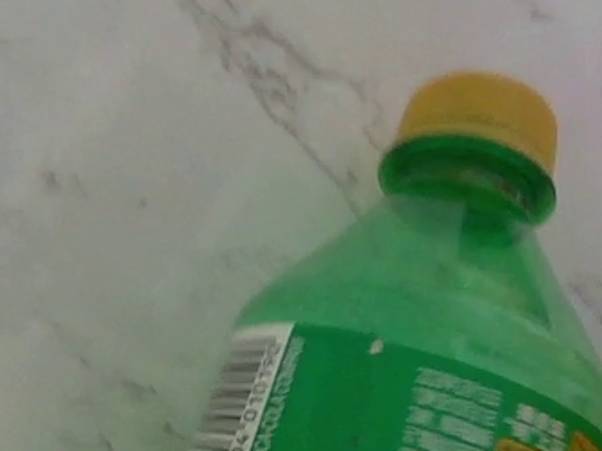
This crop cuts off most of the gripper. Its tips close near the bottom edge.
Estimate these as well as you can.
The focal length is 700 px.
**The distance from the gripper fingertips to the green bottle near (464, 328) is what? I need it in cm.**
2.8 cm

